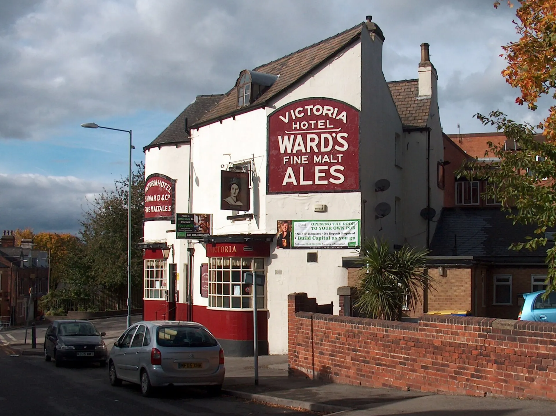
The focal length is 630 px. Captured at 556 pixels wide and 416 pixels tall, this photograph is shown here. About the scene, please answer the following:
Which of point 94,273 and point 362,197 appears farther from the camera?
point 94,273

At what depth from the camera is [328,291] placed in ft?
66.1

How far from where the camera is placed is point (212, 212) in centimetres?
2349

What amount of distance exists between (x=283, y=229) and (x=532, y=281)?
8.70m

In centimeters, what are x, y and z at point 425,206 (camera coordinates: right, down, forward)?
(587, -5, 2489)

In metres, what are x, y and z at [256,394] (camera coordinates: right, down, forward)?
(-0.44, 3.85, 12.94)

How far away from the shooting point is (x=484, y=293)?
21.5 meters

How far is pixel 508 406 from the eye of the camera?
983cm

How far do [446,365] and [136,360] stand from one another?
6.72 metres

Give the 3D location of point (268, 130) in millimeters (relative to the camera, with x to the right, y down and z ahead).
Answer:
(-307, -2597, 21081)

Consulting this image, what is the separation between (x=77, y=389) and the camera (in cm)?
1516

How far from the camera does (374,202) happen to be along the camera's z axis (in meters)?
21.1

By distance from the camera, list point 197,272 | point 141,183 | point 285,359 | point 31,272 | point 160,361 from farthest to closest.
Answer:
point 31,272
point 141,183
point 197,272
point 285,359
point 160,361

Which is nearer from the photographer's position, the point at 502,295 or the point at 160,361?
the point at 160,361

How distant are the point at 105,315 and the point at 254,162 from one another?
2574cm

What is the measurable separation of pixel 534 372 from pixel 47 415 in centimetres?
860

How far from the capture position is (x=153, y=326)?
13.9 metres

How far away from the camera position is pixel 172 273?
28056 millimetres

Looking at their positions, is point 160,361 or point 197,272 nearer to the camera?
point 160,361

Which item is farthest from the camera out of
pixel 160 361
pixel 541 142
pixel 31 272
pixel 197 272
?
pixel 31 272

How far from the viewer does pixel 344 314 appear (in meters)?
16.2

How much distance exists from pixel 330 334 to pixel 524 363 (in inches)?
199

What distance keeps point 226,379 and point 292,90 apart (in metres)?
9.91
